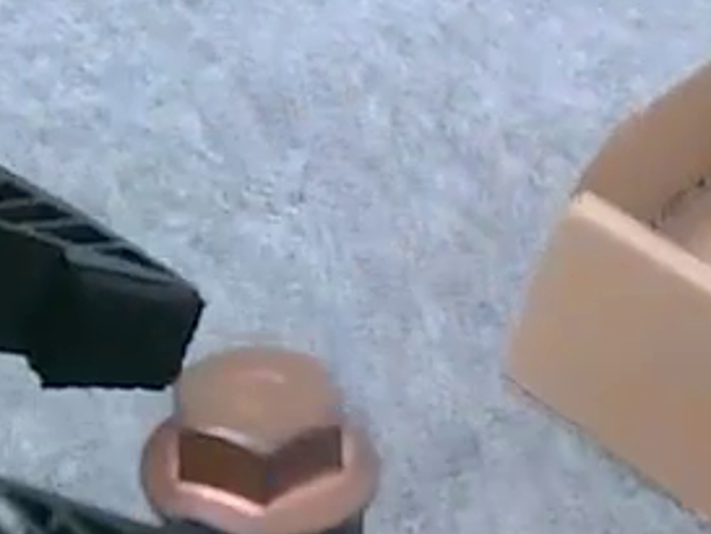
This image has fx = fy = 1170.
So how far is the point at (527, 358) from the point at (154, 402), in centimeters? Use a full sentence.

The segment joining the point at (527, 358) and the point at (154, 402) has a length of 10.3 cm.

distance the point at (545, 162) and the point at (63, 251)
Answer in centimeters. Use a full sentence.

Taking depth into account, the point at (545, 162) and the point at (63, 251) are 31.2 cm apart.

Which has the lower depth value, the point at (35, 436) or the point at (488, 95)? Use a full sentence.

In the comparison between the point at (35, 436) and the point at (488, 95), the closer to the camera is the point at (35, 436).

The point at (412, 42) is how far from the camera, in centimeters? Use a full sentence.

Seen from the camera, the point at (412, 42) lies at a depth of 44.7 cm.

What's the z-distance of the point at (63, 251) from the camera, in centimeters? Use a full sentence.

The camera is separated from the point at (63, 251) by 11.5 cm.

